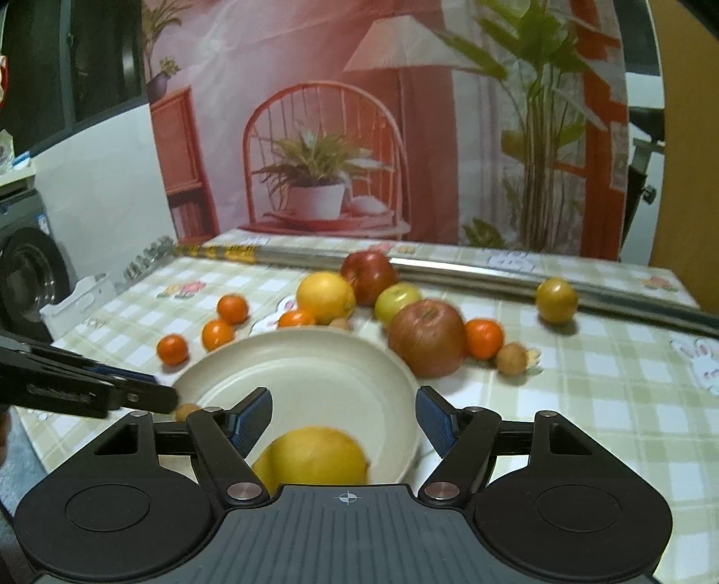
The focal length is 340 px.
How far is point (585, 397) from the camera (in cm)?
21.4
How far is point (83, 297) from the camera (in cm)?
96.3
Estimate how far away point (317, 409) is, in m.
0.243
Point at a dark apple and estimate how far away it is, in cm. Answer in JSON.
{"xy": [428, 335], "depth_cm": 24.2}
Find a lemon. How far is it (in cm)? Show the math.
Position in the image: (326, 294)
Edges: (303, 279), (349, 316)
Size in the image = √((349 - 303)² + (316 - 279)²) = 59 px
Actual size ≈ 5.9 cm
Depth = focal length · actual size / size in the image = 340 · 5.9 / 59 = 34.0 cm
